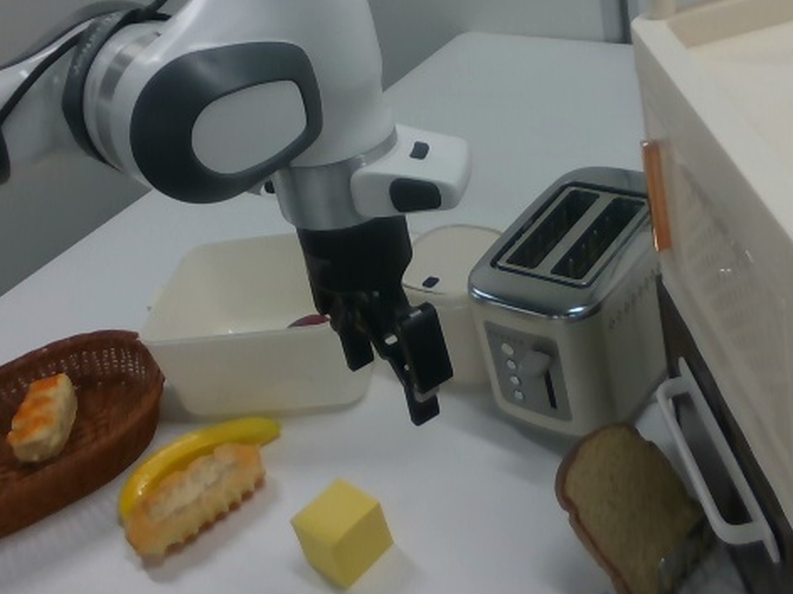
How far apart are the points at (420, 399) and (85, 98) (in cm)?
30.2
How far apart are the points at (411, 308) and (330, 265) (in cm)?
6.2
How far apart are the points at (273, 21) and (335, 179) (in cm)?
10.9
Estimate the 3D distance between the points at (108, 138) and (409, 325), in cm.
22.5
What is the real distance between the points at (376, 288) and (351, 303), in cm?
5.6
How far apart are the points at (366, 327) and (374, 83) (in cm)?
17.7
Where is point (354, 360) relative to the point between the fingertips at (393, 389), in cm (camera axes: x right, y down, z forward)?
-3.1, -1.8, 2.6
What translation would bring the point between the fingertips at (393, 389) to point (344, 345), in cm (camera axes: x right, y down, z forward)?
-3.8, -3.1, 1.6
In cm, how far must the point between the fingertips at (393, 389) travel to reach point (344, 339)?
5.5
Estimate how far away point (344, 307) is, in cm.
73.4
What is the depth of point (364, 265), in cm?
67.6
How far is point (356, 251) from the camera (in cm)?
67.1
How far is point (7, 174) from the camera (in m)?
0.615
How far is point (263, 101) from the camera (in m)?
0.564
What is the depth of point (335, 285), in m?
0.686
